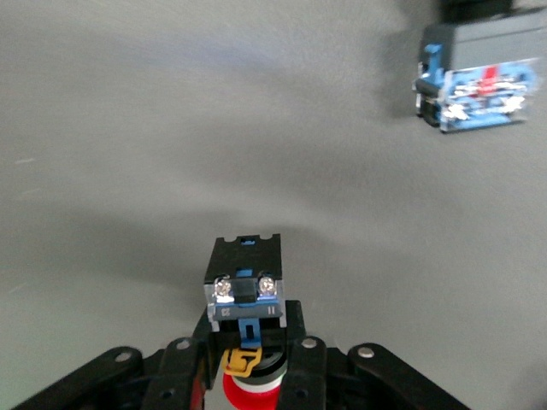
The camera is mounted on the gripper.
Point (x=226, y=99) lies at roughly 149 mm from the camera.
Along the camera's viewing axis, the red button at (x=253, y=395) is 142 mm out.
Between point (x=397, y=252) and point (x=326, y=361), the one that lies farther from the camera is point (x=397, y=252).
